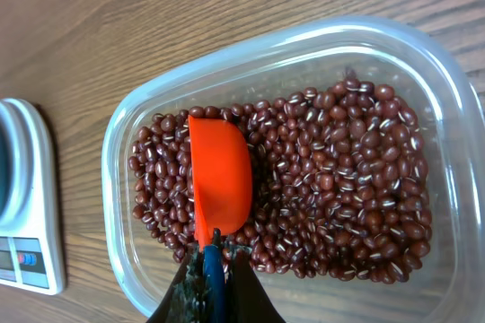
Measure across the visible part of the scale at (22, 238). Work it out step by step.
Actual span ≈ 21.6 cm
Opposite edges: (9, 99), (26, 289)
Apparent span = sqrt((26 - 9)^2 + (289 - 99)^2) = 191 px
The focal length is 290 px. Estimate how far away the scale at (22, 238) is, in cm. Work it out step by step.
Distance = focal length * actual span / apparent span = 290 * 21.6 / 191 = 32.8 cm
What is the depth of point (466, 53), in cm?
13.1
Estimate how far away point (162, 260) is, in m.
0.234
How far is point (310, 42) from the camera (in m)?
0.102
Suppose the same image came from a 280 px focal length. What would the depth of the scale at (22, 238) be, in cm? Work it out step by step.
Distance = focal length * actual span / apparent span = 280 * 21.6 / 191 = 31.7 cm
